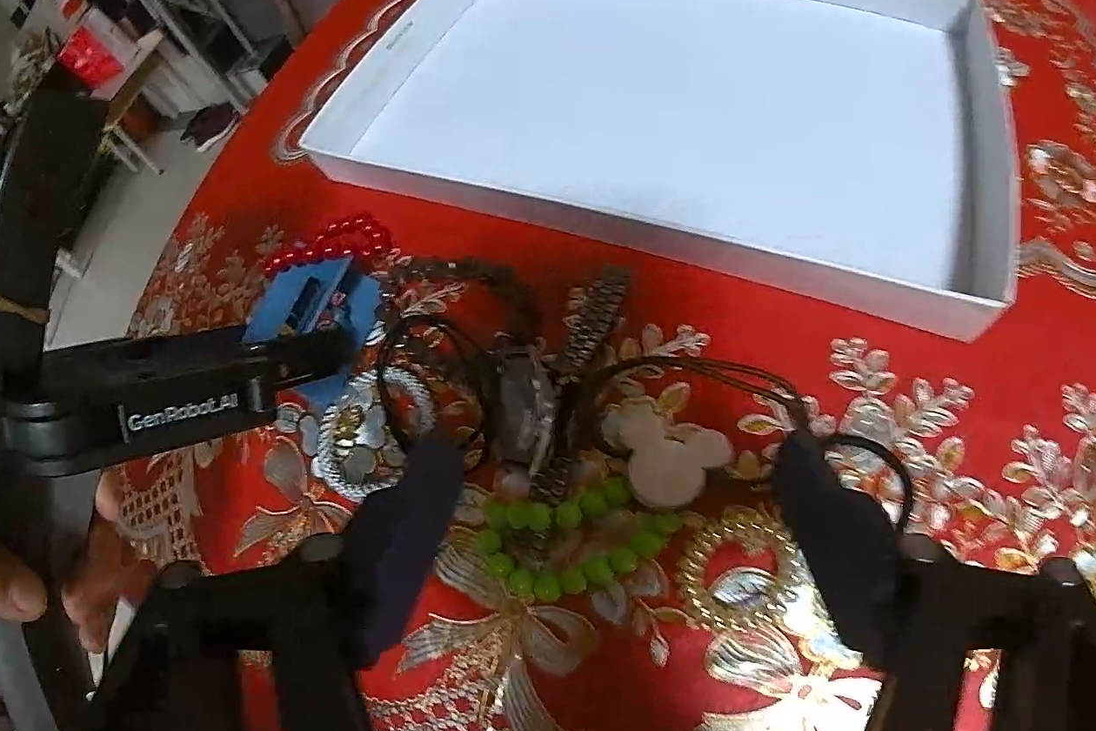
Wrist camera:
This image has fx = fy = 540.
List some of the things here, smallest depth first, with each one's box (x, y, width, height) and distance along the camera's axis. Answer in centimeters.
green bead bracelet: [475, 477, 209, 125], 16.0 cm
white mickey-shaped pendant: [604, 399, 129, 109], 16.2 cm
silver bracelet: [312, 368, 125, 135], 19.9 cm
black cord necklace: [374, 258, 167, 192], 21.4 cm
red bead bracelet: [264, 213, 128, 65], 25.0 cm

